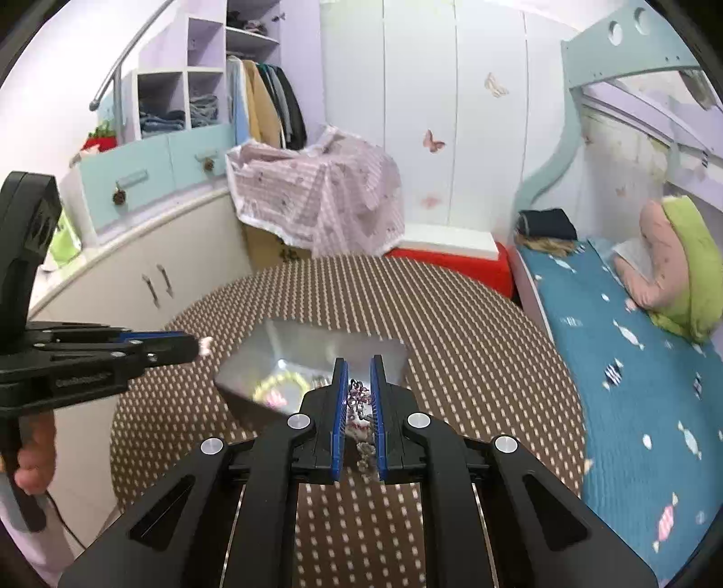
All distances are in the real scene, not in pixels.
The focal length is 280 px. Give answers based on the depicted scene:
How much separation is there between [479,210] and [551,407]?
4.870 ft

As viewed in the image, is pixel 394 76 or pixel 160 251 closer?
pixel 160 251

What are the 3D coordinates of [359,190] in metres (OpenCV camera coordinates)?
(0.012, -0.448, 1.075)

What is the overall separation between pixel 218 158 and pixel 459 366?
122.0 centimetres

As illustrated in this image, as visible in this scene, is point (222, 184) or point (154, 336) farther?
point (222, 184)

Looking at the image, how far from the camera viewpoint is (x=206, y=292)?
3.270ft

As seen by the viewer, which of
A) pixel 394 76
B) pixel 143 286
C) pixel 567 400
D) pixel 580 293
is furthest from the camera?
pixel 394 76

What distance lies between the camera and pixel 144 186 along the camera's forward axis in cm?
71.0

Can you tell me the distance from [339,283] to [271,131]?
3.677ft

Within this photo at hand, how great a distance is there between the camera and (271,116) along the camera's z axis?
1.11m

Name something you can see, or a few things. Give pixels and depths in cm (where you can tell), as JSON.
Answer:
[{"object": "yellow-green bead bracelet", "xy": [283, 385]}, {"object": "cream cabinet", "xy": [149, 276], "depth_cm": 73.0}, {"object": "box", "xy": [253, 358], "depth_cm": 25.6}]

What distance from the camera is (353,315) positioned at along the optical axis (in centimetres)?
38.0

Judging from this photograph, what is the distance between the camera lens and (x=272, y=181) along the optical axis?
3.118 ft

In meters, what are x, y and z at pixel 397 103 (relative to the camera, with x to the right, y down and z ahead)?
(0.227, -1.089, 1.260)

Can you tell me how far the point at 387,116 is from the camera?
4.333 ft

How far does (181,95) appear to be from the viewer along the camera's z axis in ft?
2.36

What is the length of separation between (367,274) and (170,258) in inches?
29.30

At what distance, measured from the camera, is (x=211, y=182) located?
39.69 inches
